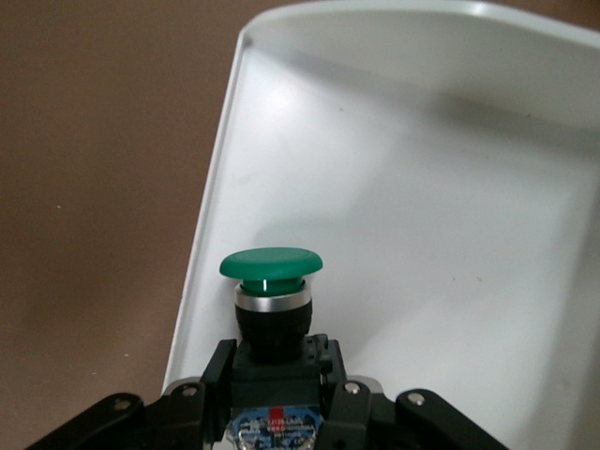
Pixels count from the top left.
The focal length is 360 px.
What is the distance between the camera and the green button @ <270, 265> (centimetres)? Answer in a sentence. Measured from the camera, the green button @ <270, 265> is 12.7 cm away.
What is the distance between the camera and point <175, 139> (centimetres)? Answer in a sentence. Measured from the camera, point <175, 139> is 23.8 cm away.
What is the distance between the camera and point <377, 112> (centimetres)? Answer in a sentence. Measured from the camera, point <377, 112> is 17.1 cm away.
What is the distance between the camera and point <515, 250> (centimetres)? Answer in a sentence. Measured from the camera, point <515, 250> is 18.2 cm away.
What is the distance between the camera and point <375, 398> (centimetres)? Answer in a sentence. Measured from the camera, point <375, 398> is 11.6 cm away.
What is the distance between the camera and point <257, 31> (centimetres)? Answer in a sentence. Measured from the camera, point <257, 31> is 16.1 cm away.
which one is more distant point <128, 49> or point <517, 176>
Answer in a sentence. Between point <128, 49> and point <517, 176>, the greater distance from the camera belongs to point <128, 49>.
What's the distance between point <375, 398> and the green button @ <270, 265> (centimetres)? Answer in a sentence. The segment joining point <375, 398> and the green button @ <270, 265> has a length of 5.5 cm.
